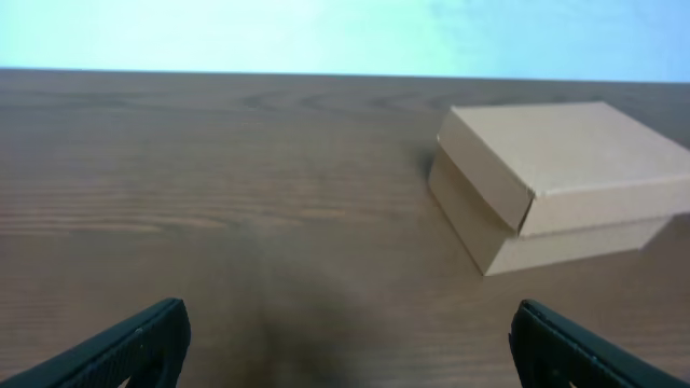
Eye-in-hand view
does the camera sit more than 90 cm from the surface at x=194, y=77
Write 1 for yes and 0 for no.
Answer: 0
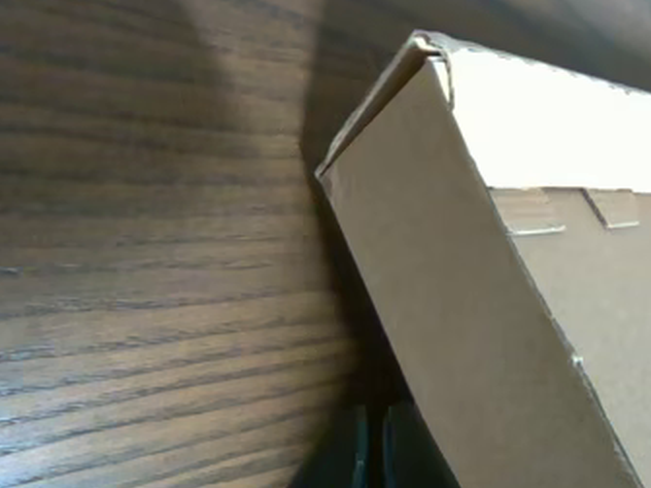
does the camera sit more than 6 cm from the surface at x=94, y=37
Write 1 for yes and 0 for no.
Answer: 1
